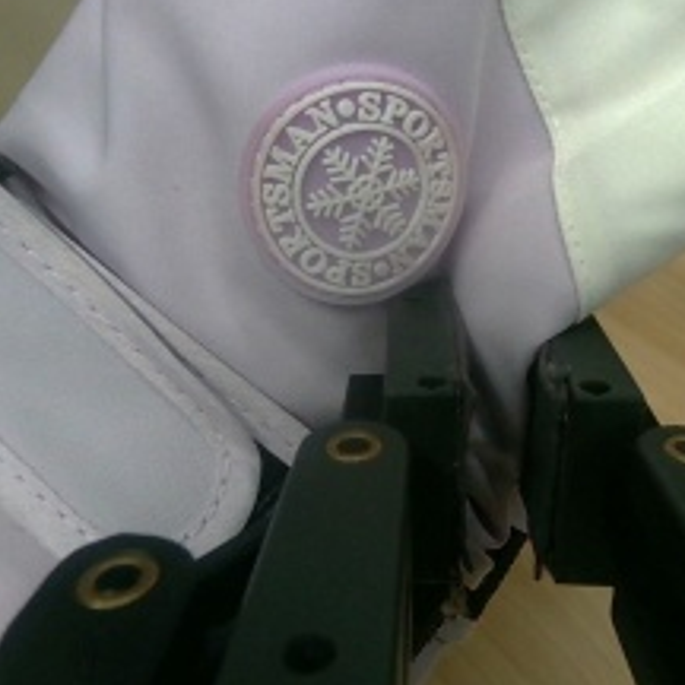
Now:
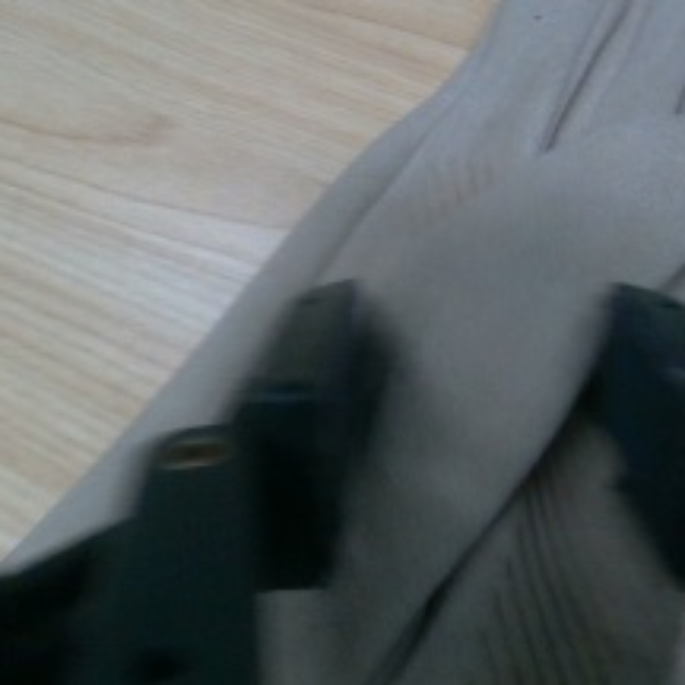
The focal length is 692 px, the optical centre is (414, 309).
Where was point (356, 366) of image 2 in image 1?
on the gripper
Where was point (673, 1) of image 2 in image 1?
out of view
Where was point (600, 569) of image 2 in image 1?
out of view
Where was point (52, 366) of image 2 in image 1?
out of view
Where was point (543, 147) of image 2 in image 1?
out of view
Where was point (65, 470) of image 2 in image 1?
out of view
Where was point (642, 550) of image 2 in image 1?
on the gripper
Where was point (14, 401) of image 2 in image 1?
out of view
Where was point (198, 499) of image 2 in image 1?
on the gripper
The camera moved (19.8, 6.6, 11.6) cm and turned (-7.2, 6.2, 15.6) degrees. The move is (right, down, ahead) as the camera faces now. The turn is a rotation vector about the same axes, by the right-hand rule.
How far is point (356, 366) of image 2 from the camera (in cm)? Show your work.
Same point in image 1: it moves with the camera, so can't triangulate
Depth ≈ 8.8 cm
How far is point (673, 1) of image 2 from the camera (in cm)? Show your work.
Same point in image 1: out of view, so can't triangulate
Depth ≈ 14.1 cm
